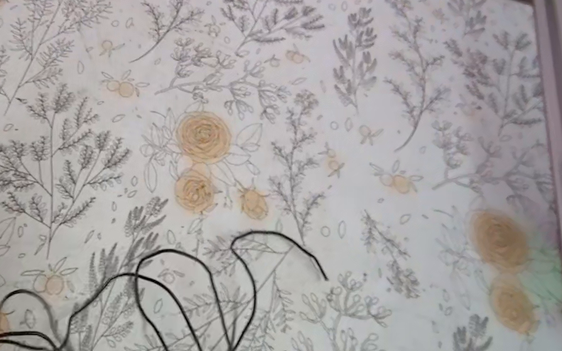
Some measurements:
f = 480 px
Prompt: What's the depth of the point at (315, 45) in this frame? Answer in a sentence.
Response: Seen from the camera, the point at (315, 45) lies at a depth of 40.5 cm.

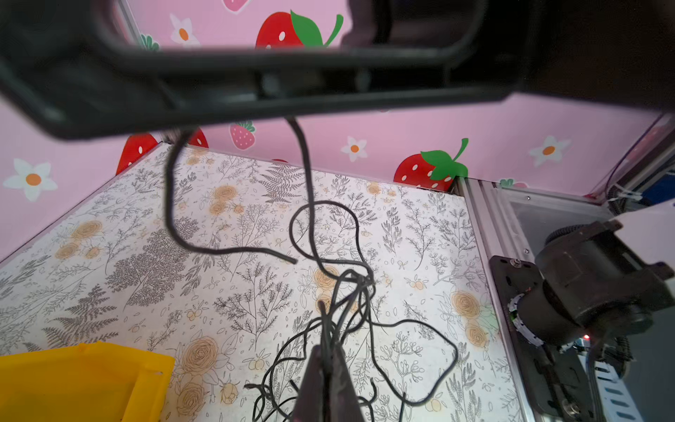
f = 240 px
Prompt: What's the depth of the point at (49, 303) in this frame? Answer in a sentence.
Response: Seen from the camera, the point at (49, 303) lies at a depth of 31.1 cm.

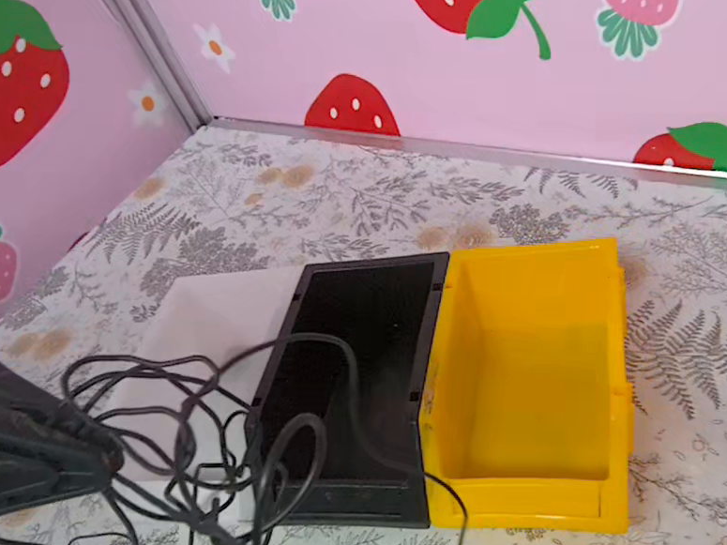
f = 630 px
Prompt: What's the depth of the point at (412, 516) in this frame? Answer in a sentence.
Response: Seen from the camera, the point at (412, 516) lies at a depth of 38.2 cm.

